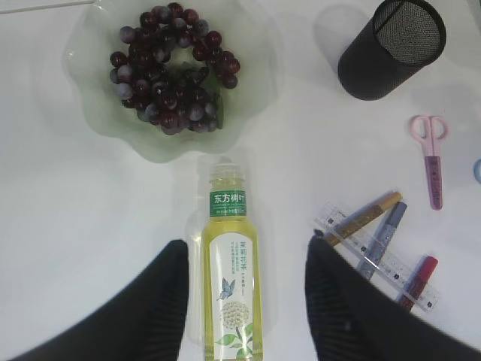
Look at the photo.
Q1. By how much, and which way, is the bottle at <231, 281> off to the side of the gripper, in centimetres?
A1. Left by 1.3 centimetres.

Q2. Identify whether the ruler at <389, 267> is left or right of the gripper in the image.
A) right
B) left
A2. A

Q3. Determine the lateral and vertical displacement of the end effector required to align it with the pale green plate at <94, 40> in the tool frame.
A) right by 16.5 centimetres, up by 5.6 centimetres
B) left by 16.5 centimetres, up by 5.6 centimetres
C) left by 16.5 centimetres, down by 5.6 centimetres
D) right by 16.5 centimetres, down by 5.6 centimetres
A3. B

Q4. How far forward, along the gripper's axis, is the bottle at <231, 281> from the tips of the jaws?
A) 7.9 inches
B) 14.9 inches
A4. A

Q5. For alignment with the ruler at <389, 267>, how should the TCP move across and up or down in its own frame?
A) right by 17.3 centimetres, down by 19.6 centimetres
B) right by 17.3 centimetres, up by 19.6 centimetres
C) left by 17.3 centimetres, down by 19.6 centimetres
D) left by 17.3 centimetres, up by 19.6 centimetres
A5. A

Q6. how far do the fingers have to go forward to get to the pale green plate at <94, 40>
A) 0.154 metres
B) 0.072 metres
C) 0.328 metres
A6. C

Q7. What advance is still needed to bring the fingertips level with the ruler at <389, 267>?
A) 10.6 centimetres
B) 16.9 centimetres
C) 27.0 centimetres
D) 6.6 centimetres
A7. C

